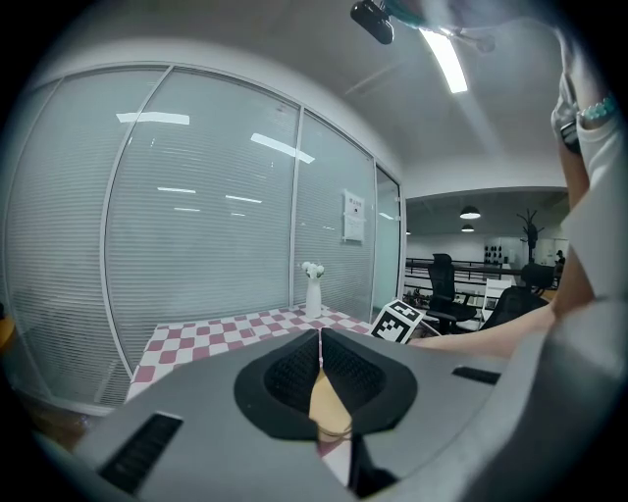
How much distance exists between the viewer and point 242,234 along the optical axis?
0.804 metres

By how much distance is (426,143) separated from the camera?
6.800ft

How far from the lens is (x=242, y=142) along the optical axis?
0.753 metres

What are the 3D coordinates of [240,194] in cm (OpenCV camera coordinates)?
(-43.7, -33.7, 78.2)

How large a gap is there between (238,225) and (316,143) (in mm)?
956

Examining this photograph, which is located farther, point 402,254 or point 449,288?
point 402,254

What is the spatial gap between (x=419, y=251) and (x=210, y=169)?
5.050m

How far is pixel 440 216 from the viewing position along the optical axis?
11.221 feet

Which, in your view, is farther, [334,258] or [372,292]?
[372,292]

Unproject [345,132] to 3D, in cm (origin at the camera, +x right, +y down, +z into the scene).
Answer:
(31.9, -125.4, 129.0)

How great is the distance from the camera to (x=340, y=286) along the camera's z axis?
1331 mm

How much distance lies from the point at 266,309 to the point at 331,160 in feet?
4.351

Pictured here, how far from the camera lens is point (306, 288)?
108.5cm

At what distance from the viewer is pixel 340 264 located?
1.324m

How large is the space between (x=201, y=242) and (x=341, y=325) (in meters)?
0.859

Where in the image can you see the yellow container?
(326, 403)

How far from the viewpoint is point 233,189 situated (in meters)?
0.751
